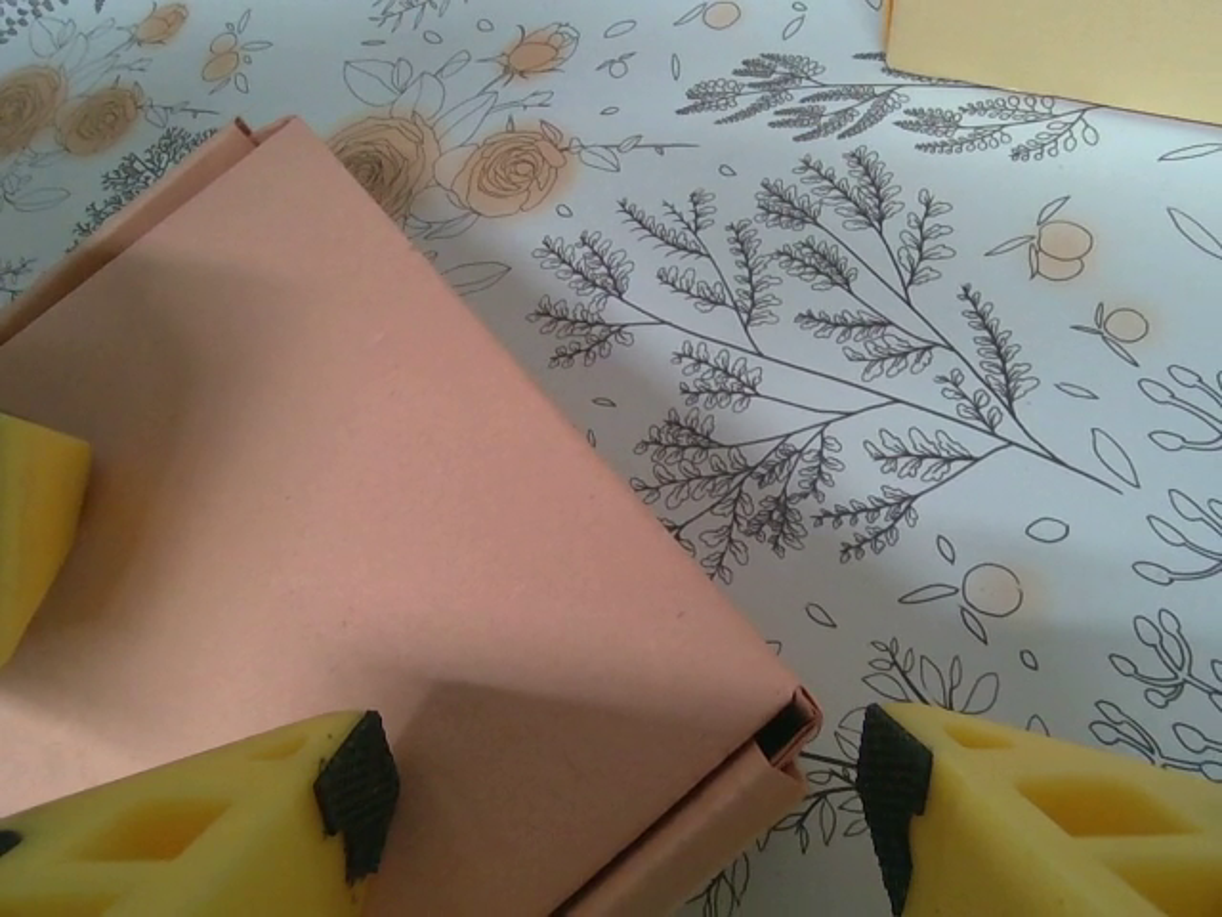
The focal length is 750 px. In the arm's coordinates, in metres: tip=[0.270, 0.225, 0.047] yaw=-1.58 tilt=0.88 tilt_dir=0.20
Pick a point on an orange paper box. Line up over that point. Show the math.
Orange paper box: at (346, 514)
Going straight down, the gripper lands at: (626, 742)
Offset right in the picture ≈ -0.039 m
Offset up in the picture ≈ 0.032 m
Picture right, in the arm's axes = (cos(yaw), sin(yaw)) = (cos(-1.58), sin(-1.58)) = (-0.009, -1.000)
Picture up, in the arm's axes = (-sin(yaw), cos(yaw)) = (1.000, -0.009)
Move = offset right * picture right + offset up * picture up = -0.039 * (-0.009, -1.000) + 0.032 * (1.000, -0.009) = (0.032, 0.039) m
Target = tip + move = (0.270, 0.225) + (0.032, 0.039) = (0.302, 0.264) m
Length of the move = sqrt(0.032^2 + 0.039^2) = 0.050 m
Lined up to begin with (within 0.02 m)? 0.050 >= 0.02, so no
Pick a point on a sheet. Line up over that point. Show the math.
Sheet: at (881, 323)
Going straight down, the gripper lands at: (626, 742)
Offset right in the picture ≈ 0.044 m
Offset up in the picture ≈ 0.074 m
Picture right, in the arm's axes = (cos(yaw), sin(yaw)) = (cos(-1.58), sin(-1.58)) = (-0.009, -1.000)
Picture up, in the arm's axes = (-sin(yaw), cos(yaw)) = (1.000, -0.009)
Move = offset right * picture right + offset up * picture up = 0.044 * (-0.009, -1.000) + 0.074 * (1.000, -0.009) = (0.074, -0.045) m
Target = tip + move = (0.270, 0.225) + (0.074, -0.045) = (0.344, 0.180) m
Length of the move = sqrt(0.074^2 + (-0.045)^2) = 0.087 m
Lined up to begin with (within 0.02 m)? 0.087 >= 0.02, so no
